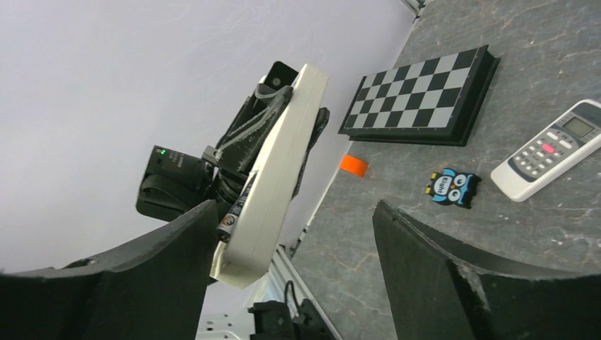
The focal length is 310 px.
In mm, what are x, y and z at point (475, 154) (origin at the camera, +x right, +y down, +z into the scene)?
(262, -25, 451)

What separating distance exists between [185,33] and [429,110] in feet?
1.625

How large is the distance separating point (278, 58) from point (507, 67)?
44.6cm

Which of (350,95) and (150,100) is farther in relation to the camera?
(350,95)

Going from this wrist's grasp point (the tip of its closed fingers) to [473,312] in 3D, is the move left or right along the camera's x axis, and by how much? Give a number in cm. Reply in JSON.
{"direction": "right", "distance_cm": 3.9}

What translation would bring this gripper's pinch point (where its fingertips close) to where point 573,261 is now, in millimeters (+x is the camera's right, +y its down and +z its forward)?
(282, 75, 161)

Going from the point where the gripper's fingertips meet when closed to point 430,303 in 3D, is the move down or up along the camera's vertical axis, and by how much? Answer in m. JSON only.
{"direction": "down", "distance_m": 0.021}

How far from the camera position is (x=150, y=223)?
2.233 ft

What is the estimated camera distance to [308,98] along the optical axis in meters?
0.189

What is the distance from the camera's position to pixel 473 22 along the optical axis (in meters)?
0.568

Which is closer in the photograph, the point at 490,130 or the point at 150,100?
the point at 490,130

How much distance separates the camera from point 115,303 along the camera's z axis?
66 mm

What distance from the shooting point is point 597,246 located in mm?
301

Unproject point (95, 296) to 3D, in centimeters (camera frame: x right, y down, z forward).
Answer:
(-4.0, 2.5, 5.9)

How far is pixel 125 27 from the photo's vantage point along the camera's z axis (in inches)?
22.84

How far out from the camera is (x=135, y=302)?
0.244 ft

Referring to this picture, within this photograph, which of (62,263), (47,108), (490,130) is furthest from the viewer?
(62,263)

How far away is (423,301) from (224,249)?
0.256 ft

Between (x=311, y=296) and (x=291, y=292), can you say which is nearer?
(x=311, y=296)

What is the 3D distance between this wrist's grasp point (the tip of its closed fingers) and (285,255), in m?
0.656

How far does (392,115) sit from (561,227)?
0.327 m

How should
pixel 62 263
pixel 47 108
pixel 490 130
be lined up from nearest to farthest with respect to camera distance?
pixel 490 130
pixel 47 108
pixel 62 263

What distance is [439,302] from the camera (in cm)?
8.0

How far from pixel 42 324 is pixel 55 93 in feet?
2.224

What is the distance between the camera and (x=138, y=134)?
632 millimetres

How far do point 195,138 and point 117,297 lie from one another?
644mm

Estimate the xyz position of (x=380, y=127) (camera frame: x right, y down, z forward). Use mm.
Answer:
(162, -85, 604)
